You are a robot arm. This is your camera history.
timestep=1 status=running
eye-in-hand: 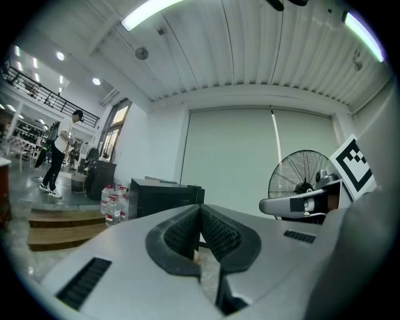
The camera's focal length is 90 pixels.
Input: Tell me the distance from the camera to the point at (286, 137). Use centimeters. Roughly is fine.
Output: 149cm from the camera.
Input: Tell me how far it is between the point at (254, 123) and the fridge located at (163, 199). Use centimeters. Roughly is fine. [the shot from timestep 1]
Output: About 203cm apart.
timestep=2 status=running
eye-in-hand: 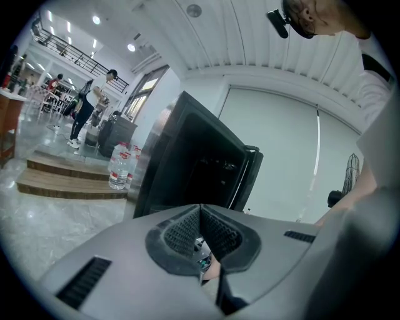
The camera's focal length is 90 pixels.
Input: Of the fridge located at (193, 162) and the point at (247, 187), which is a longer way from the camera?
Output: The fridge located at (193, 162) is the more distant one.
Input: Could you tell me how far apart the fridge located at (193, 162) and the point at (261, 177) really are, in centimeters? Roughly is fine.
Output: It's about 117cm.
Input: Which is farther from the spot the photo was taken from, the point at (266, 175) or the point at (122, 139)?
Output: The point at (122, 139) is farther.
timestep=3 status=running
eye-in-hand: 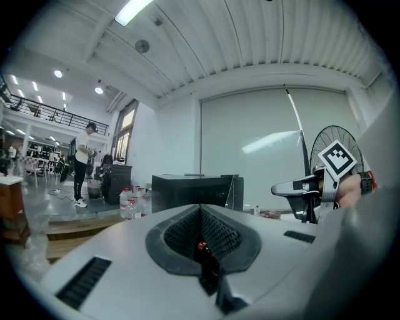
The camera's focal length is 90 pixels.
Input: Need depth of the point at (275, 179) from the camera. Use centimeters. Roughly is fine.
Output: Looks like 124cm.
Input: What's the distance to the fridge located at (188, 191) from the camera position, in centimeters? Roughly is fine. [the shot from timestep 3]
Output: I'd estimate 39cm.
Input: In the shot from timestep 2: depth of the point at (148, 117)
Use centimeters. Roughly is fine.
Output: It's about 242cm away.
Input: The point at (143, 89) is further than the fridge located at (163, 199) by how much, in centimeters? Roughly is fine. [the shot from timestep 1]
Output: My estimate is 144cm.
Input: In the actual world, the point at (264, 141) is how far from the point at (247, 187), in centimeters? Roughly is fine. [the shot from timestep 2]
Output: My estimate is 131cm.
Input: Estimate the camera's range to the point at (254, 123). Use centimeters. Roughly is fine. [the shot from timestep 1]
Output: About 172cm from the camera.
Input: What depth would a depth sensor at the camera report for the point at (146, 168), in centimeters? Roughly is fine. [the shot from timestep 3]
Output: 233cm.
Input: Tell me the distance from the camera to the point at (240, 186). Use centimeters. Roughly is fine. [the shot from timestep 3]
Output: Roughly 52cm from the viewpoint.
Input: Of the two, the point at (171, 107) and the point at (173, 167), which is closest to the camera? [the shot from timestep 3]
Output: That would be the point at (173, 167).
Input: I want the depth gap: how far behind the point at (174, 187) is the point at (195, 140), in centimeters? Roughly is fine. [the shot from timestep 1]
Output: The point at (195, 140) sits 145cm further back.
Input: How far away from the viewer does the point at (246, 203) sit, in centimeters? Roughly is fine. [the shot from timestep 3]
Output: Roughly 138cm.
